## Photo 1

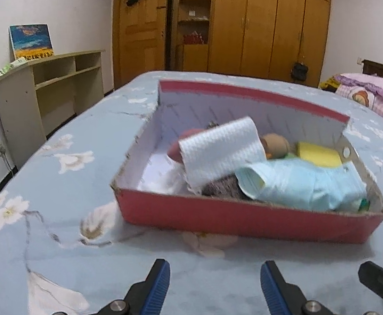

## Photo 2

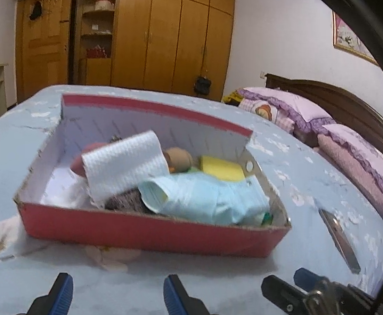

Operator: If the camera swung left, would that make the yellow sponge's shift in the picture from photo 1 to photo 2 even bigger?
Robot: no
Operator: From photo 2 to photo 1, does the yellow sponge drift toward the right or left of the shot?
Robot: right
